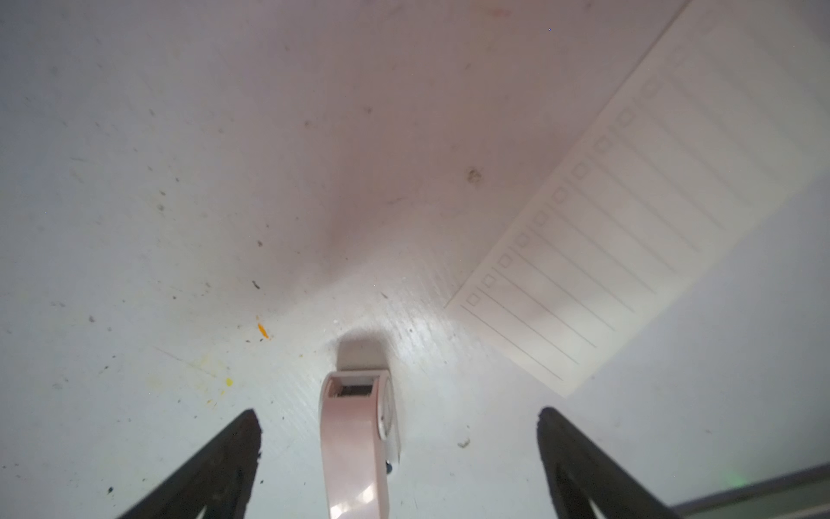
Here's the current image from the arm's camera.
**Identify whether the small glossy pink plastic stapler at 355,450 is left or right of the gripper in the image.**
left

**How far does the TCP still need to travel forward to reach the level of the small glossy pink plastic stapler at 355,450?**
about 12 millimeters

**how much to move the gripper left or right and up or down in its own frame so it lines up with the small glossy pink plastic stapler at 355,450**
20 millimeters to the left, 32 millimeters down

